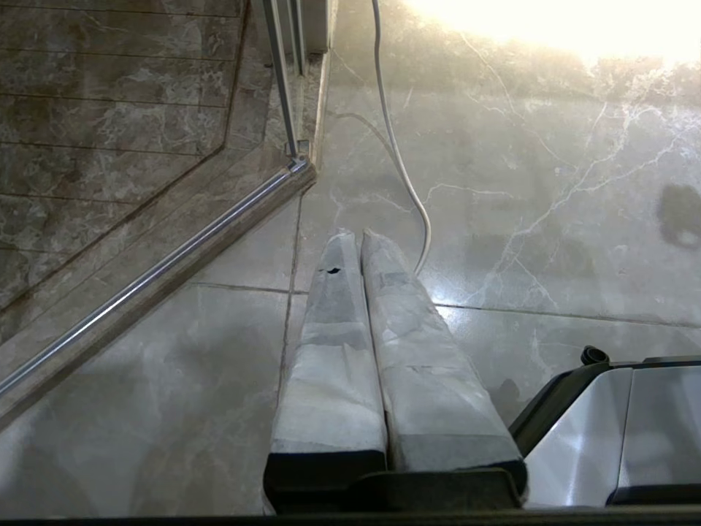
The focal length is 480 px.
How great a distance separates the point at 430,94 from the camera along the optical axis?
0.727 metres

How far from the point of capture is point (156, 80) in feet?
2.272

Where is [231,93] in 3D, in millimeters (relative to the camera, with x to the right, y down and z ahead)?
(-180, -253, 696)

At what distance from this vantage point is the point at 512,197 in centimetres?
68.9

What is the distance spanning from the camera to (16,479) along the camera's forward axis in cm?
54.9

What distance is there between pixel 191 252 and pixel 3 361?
0.881 ft

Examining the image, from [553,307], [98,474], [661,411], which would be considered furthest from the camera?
[553,307]

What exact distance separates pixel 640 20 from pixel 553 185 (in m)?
0.325

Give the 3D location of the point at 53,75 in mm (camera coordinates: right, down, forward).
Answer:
(-452, -285, 685)

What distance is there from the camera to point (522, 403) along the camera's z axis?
61.2cm

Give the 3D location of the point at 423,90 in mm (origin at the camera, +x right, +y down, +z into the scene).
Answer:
(108, -261, 728)

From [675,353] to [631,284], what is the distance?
0.440 feet

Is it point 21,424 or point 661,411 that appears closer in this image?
point 661,411

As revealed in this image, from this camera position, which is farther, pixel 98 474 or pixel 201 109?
pixel 201 109

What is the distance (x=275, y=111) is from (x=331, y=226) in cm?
20.6

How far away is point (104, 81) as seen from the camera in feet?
2.254

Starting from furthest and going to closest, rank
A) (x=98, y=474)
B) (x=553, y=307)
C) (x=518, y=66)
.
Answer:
(x=518, y=66), (x=553, y=307), (x=98, y=474)

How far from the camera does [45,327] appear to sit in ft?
1.866

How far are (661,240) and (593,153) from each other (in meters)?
0.152

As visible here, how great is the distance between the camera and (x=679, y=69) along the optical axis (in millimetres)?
754

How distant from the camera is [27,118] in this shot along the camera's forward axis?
0.662 metres

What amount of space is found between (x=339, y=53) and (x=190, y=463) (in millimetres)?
627
